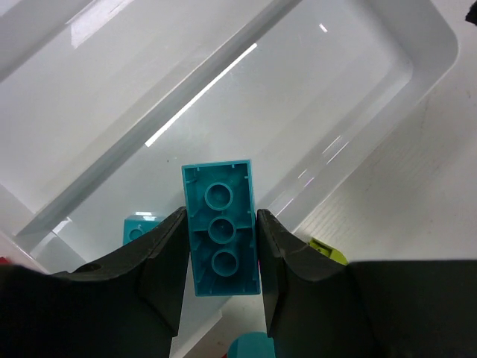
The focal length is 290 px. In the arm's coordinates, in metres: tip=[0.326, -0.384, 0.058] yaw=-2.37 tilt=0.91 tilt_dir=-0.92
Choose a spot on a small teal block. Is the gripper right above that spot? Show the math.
Small teal block: pixel (218, 188)
Spot straight below the gripper: (228, 214)
Offset right in the picture ~ -0.007 m
Offset up in the picture ~ 0.013 m
Picture right, in the arm's axes = (cos(yaw), sin(yaw)) = (cos(-2.37), sin(-2.37)) = (-0.717, -0.697)
Picture up, in the arm's axes = (-sin(yaw), cos(yaw)) = (0.697, -0.717)
Move = offset right * picture right + offset up * picture up = -0.007 * (-0.717, -0.697) + 0.013 * (0.697, -0.717) = (0.014, -0.004) m
Target = tip + move = (0.326, -0.384) + (0.014, -0.004) = (0.340, -0.388) m
Distance to move = sqrt(0.014**2 + (-0.004)**2) = 0.015 m
Lined up (within 0.02 m)? 0.015 < 0.02, so yes
